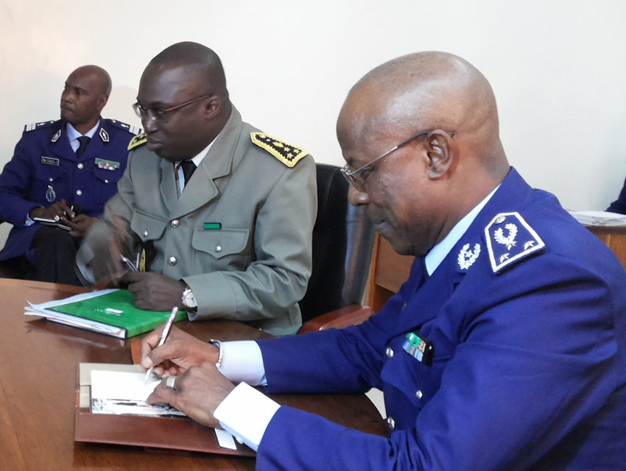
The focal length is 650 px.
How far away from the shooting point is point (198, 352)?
4.19 ft

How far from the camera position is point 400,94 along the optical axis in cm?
107

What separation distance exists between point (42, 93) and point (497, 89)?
9.08 ft

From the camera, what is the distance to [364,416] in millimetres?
1205

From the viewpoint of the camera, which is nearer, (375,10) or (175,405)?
(175,405)

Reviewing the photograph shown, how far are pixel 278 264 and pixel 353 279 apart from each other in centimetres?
31

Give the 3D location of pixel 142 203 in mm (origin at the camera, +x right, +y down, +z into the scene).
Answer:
(-538, -101, 2045)

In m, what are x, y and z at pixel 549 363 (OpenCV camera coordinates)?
(0.31, 0.17, 0.85)

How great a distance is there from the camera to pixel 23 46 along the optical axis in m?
3.45

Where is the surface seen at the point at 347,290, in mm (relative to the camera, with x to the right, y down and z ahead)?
(107, 172, 2031)

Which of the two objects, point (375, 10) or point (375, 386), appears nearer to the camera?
point (375, 386)

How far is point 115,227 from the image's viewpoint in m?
2.12

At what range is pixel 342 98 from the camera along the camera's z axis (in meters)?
3.92

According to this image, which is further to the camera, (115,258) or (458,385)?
(115,258)

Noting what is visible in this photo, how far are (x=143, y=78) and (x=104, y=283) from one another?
62 centimetres

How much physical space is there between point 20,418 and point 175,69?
3.81 feet

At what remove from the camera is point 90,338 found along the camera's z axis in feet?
4.70

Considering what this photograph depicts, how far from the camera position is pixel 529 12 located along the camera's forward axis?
13.6ft

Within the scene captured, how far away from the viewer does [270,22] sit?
3.74 m

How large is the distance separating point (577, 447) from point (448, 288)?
0.32 m

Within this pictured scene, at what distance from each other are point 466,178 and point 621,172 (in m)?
3.93

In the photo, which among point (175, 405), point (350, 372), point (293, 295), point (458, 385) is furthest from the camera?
point (293, 295)

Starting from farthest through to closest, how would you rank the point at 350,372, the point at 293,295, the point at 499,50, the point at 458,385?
the point at 499,50
the point at 293,295
the point at 350,372
the point at 458,385
